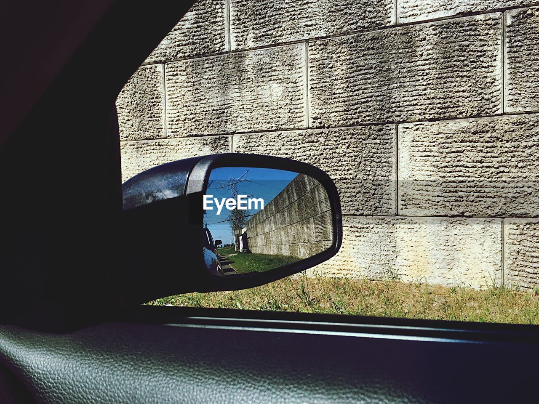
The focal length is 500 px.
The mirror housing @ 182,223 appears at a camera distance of 18.9 inches.
